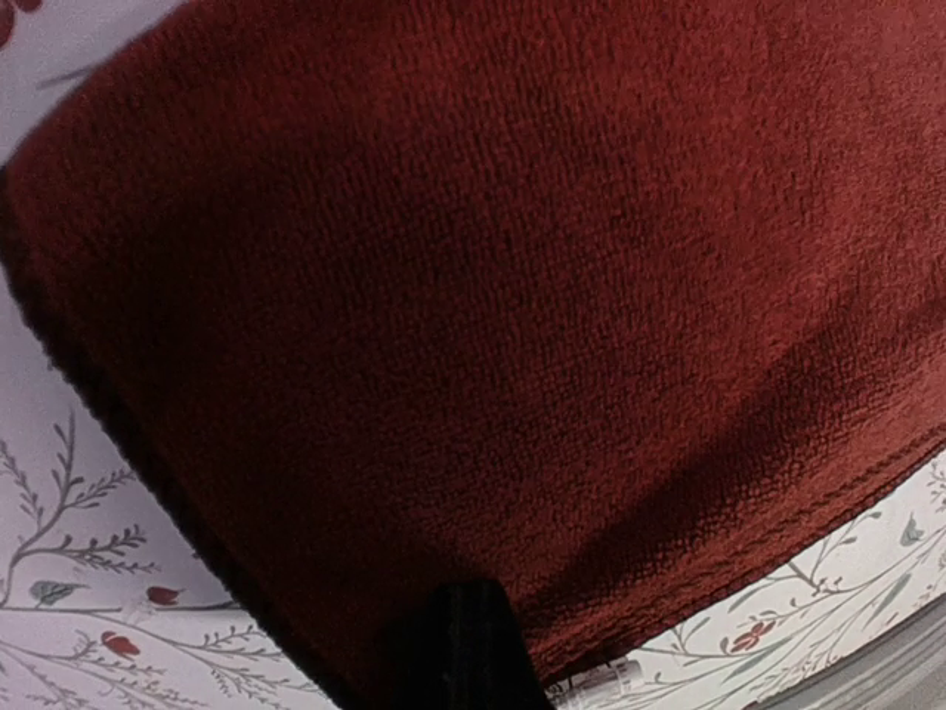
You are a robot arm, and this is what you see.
[request] Left or right: where is the reddish-brown towel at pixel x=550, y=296 relative to the jaws?
[reply] The reddish-brown towel? right.
[request] What is the depth value of the reddish-brown towel? A rough figure will do.
[reply] Depth: 3 in.
[request] From the end effector's own viewpoint, up or down to point at the reddish-brown towel?
[reply] Nudge it up.
